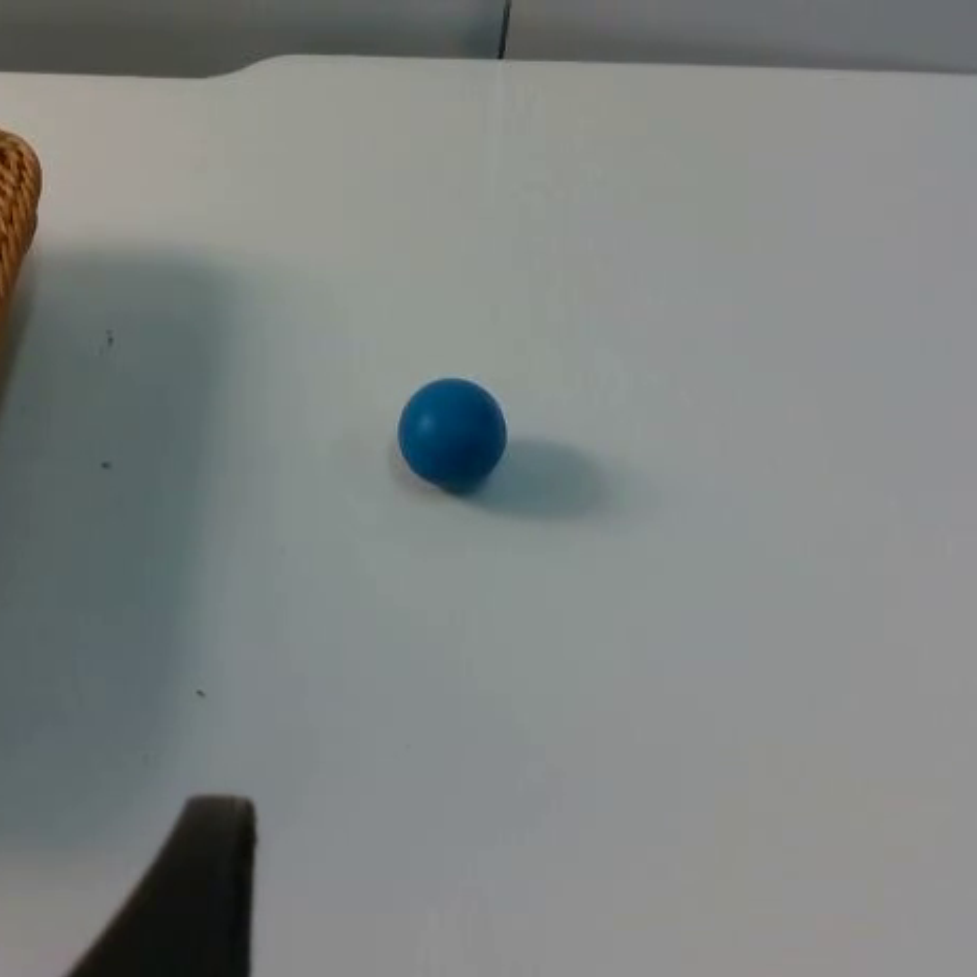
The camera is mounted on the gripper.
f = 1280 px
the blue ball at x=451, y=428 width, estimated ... 4.0 cm
